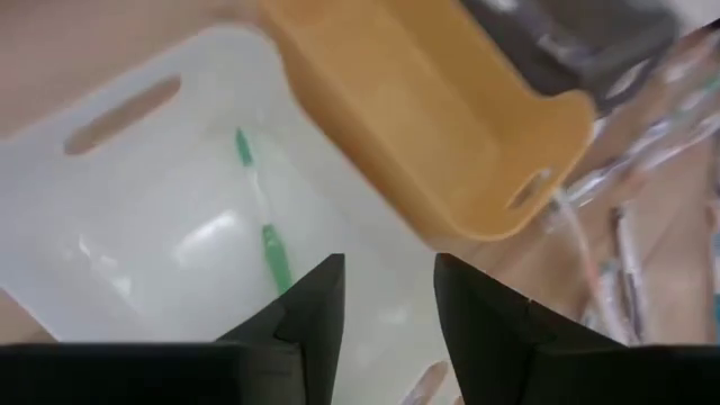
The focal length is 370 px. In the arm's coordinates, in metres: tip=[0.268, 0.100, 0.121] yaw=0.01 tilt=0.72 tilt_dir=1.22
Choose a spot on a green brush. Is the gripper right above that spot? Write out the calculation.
Green brush: pixel (264, 219)
Going straight down, the gripper lands at: (319, 297)
Offset right in the image ≈ -0.037 m
Offset up in the image ≈ 0.045 m
Image right, in the arm's axes = (cos(yaw), sin(yaw)) = (cos(0.01), sin(0.01)) = (1.000, 0.010)
Image up, in the arm's axes = (-sin(yaw), cos(yaw)) = (-0.010, 1.000)
Move = offset right × image right + offset up × image up = -0.037 × (1.000, 0.010) + 0.045 × (-0.010, 1.000) = (-0.037, 0.045) m
Target = tip + move = (0.268, 0.100) + (-0.037, 0.045) = (0.231, 0.145) m
Length of the move = √((-0.037)² + 0.045²) = 0.058 m
Lined up (within 0.02 m)? 0.058 ≥ 0.02, so no
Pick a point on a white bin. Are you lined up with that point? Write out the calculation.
White bin: pixel (134, 203)
Going straight down, the gripper lands at: (319, 297)
Offset right in the image ≈ -0.107 m
Offset up in the image ≈ 0.048 m
Image right, in the arm's axes = (cos(yaw), sin(yaw)) = (cos(0.01), sin(0.01)) = (1.000, 0.010)
Image up, in the arm's axes = (-sin(yaw), cos(yaw)) = (-0.010, 1.000)
Move = offset right × image right + offset up × image up = -0.107 × (1.000, 0.010) + 0.048 × (-0.010, 1.000) = (-0.107, 0.047) m
Target = tip + move = (0.268, 0.100) + (-0.107, 0.047) = (0.161, 0.147) m
Length of the move = √((-0.107)² + 0.047²) = 0.117 m
Lined up (within 0.02 m)? 0.117 ≥ 0.02, so no
